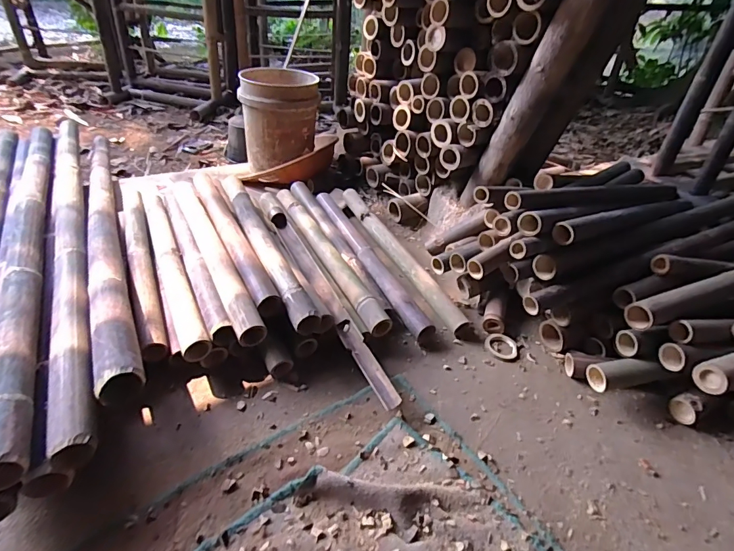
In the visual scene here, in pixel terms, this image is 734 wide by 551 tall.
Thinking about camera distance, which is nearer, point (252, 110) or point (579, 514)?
point (579, 514)

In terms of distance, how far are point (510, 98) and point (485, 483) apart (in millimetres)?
895

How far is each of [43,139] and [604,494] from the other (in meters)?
1.990

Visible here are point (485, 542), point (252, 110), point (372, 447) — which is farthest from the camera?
point (252, 110)

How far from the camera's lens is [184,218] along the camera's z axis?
3.713ft

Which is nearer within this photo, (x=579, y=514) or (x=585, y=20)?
(x=579, y=514)

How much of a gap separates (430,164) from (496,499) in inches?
36.22

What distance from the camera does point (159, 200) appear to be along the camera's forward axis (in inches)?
48.07

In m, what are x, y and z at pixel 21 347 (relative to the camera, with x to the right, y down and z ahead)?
(-0.581, 0.117, 0.730)

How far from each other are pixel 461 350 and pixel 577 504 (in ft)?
1.174

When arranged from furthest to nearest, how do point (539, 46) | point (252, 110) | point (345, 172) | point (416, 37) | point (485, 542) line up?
1. point (345, 172)
2. point (252, 110)
3. point (416, 37)
4. point (539, 46)
5. point (485, 542)

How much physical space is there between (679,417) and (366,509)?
0.673 m

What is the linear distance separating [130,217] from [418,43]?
986 mm

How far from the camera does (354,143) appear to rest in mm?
1574

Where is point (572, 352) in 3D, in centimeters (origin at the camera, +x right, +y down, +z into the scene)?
(46.7, 16.8, 98.1)

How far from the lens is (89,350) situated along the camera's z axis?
74.4 cm

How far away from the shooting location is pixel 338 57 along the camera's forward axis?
2536 mm

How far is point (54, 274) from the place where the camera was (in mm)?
914

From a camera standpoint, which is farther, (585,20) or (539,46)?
(539,46)

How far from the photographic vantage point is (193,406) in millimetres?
831

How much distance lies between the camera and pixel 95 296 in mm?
824

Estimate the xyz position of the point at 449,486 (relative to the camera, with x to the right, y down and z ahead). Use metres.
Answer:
(0.141, 0.352, 0.756)

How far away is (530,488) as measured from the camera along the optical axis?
774 mm
